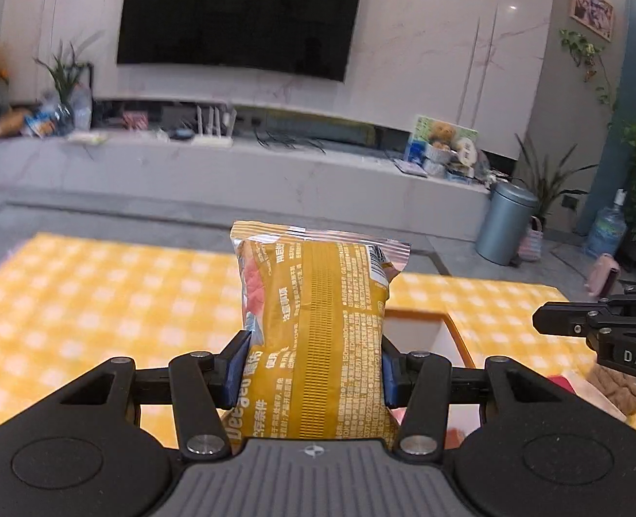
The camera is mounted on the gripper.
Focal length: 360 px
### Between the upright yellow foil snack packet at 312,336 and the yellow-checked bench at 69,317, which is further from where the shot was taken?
The yellow-checked bench

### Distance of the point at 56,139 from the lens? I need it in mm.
Roughly 1514 mm

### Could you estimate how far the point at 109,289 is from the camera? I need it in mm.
Roughly 471 mm

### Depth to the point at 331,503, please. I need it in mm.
Roughly 49 mm

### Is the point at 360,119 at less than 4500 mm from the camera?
Yes

